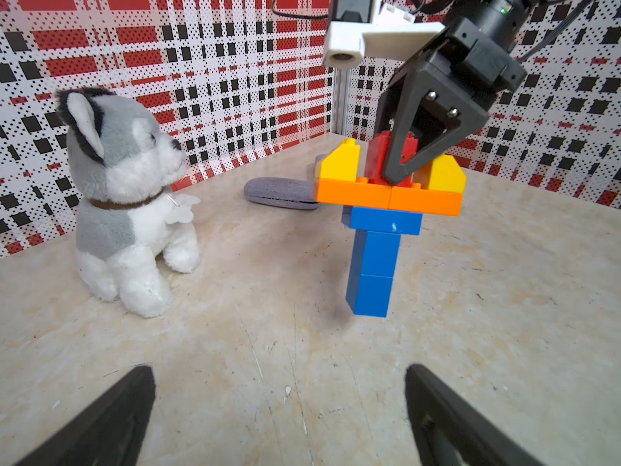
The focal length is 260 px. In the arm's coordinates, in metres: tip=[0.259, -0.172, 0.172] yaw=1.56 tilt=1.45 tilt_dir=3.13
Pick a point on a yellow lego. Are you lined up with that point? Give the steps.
Yellow lego: pixel (338, 166)
Where the gripper would land, going straight down: below the picture
Gap right in the picture ≈ 0.053 m
Gap up in the picture ≈ 0.162 m
Picture right, in the arm's axes = (cos(yaw), sin(yaw)) = (cos(1.56), sin(1.56)) = (0.011, 1.000)
Picture up, in the arm's axes = (-sin(yaw), cos(yaw)) = (-1.000, 0.011)
Move = gap right × picture right + gap up × picture up = 0.053 × (0.011, 1.000) + 0.162 × (-1.000, 0.011) = (-0.161, 0.055) m
Goal = tip + move = (0.259, -0.172) + (-0.161, 0.055) = (0.098, -0.117) m
Length of the move = √((-0.161)² + 0.055²) = 0.170 m
Lined up (within 0.02 m)? 0.170 ≥ 0.02, so no
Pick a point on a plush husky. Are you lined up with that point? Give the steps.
Plush husky: pixel (126, 160)
Where the gripper would land, going straight down: below the picture
Gap right in the picture ≈ -0.148 m
Gap up in the picture ≈ 0.199 m
Picture right, in the arm's axes = (cos(yaw), sin(yaw)) = (cos(1.56), sin(1.56)) = (0.011, 1.000)
Picture up, in the arm's axes = (-sin(yaw), cos(yaw)) = (-1.000, 0.011)
Move = gap right × picture right + gap up × picture up = -0.148 × (0.011, 1.000) + 0.199 × (-1.000, 0.011) = (-0.201, -0.146) m
Goal = tip + move = (0.259, -0.172) + (-0.201, -0.146) = (0.058, -0.318) m
Length of the move = √((-0.201)² + (-0.146)²) = 0.248 m
Lined up (within 0.02 m)? 0.248 ≥ 0.02, so no
